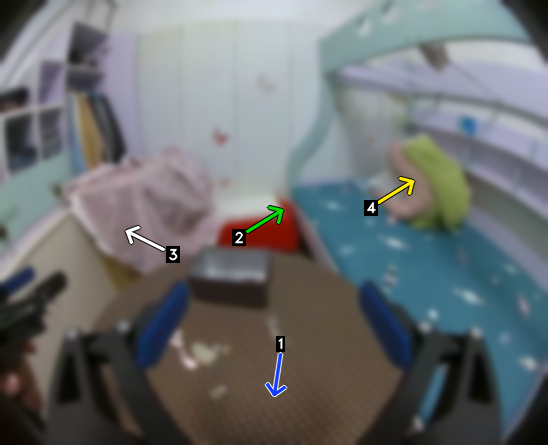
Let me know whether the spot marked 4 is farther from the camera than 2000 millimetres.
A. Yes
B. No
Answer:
B
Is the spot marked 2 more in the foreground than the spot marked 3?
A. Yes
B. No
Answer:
B
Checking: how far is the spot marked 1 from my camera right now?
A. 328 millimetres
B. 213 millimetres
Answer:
B
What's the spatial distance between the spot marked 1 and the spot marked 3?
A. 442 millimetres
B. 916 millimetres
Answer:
B
